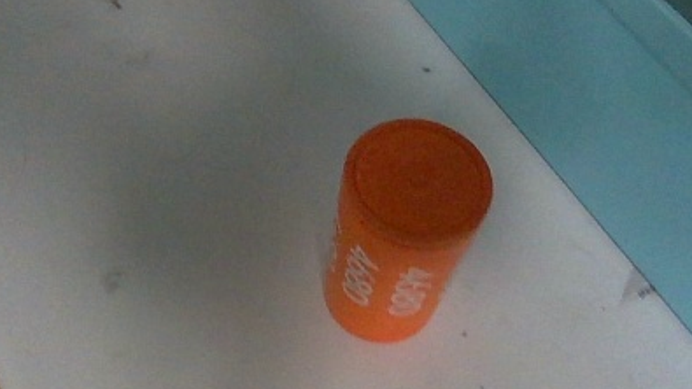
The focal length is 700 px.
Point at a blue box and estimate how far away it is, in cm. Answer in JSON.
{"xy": [668, 125], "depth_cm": 23.5}
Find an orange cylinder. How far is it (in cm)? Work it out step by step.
Position in the image: (417, 190)
Endpoints: (340, 199), (458, 261)
Size in pixels = √((458 - 340)² + (261 - 199)²) = 133 px
Physical size ≈ 4.0 cm
Depth = focal length · physical size / size in pixels = 700 · 4.0 / 133 = 21.1 cm
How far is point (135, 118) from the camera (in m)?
0.306
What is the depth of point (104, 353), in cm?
25.8
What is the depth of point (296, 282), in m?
0.278
